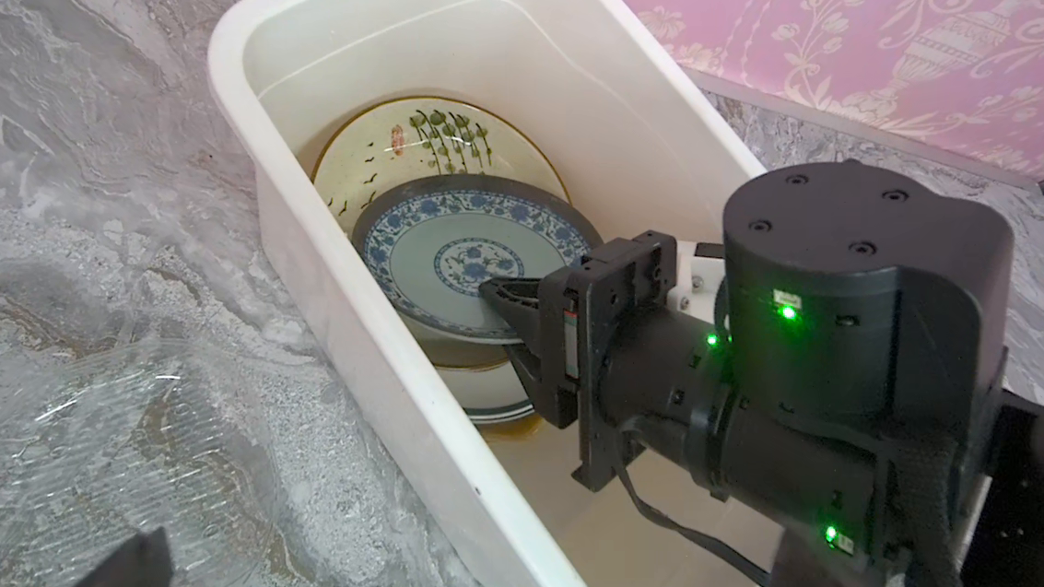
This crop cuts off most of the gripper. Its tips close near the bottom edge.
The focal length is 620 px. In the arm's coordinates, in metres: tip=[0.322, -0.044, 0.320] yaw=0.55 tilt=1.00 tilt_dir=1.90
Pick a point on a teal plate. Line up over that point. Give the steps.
Teal plate: at (469, 250)
Going straight down, the gripper lands at: (288, 571)
Gap right in the picture ≈ 0.083 m
Gap up in the picture ≈ 0.166 m
Picture right, in the arm's axes = (cos(yaw), sin(yaw)) = (cos(0.55), sin(0.55)) = (0.853, 0.523)
Picture up, in the arm's axes = (-sin(yaw), cos(yaw)) = (-0.523, 0.853)
Move = gap right × picture right + gap up × picture up = 0.083 × (0.853, 0.523) + 0.166 × (-0.523, 0.853) = (-0.016, 0.185) m
Goal = tip + move = (0.322, -0.044) + (-0.016, 0.185) = (0.306, 0.141) m
Length of the move = √((-0.016)² + 0.185²) = 0.186 m
Lined up to begin with (within 0.02 m)? 0.186 ≥ 0.02, so no
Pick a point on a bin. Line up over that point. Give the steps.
Bin: at (263, 125)
Going straight down, the gripper lands at: (288, 571)
Gap right in the picture ≈ -0.045 m
Gap up in the picture ≈ 0.154 m
Picture right, in the arm's axes = (cos(yaw), sin(yaw)) = (cos(0.55), sin(0.55)) = (0.853, 0.523)
Picture up, in the arm's axes = (-sin(yaw), cos(yaw)) = (-0.523, 0.853)
Move = gap right × picture right + gap up × picture up = -0.045 × (0.853, 0.523) + 0.154 × (-0.523, 0.853) = (-0.119, 0.108) m
Goal = tip + move = (0.322, -0.044) + (-0.119, 0.108) = (0.203, 0.064) m
Length of the move = √((-0.119)² + 0.108²) = 0.161 m
Lined up to begin with (within 0.02 m)? 0.161 ≥ 0.02, so no
